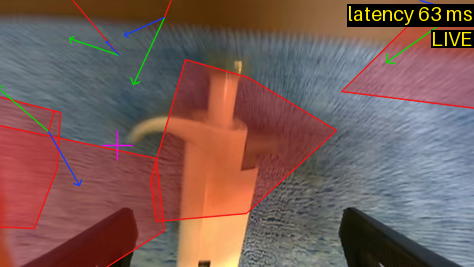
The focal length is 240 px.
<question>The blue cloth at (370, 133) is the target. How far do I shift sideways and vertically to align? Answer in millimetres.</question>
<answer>Right: 57 mm / up: 30 mm.</answer>
